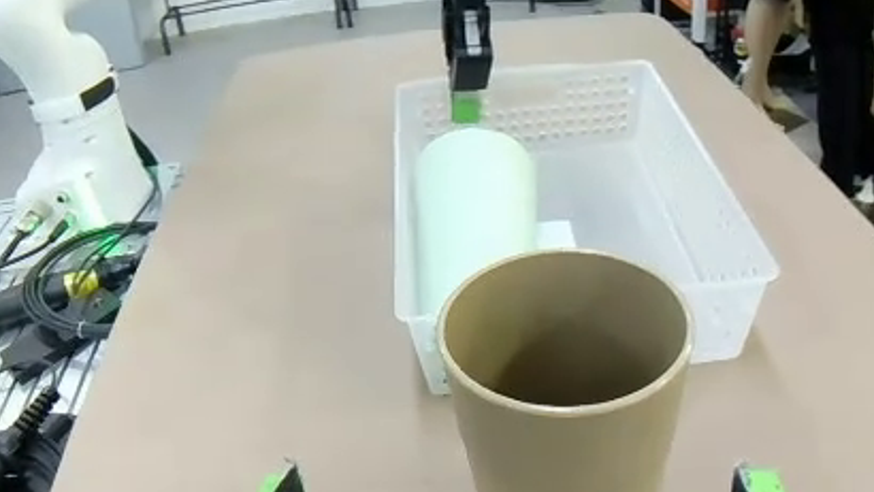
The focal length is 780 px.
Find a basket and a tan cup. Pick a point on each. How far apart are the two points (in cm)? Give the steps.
Basket: pixel (693, 179), depth ~ 53.4 cm
Tan cup: pixel (565, 429), depth ~ 22.6 cm
Difference across the image ~ 15.3 cm
Depth difference = 53.4 - 22.6 = 30.8 cm
Straight-line distance = sqrt(difference across the image**2 + depth difference**2) = sqrt(15.3**2 + 30.8**2) = 34.4 cm
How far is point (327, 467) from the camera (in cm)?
41.3
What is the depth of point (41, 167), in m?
0.846
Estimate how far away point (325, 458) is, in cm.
41.9
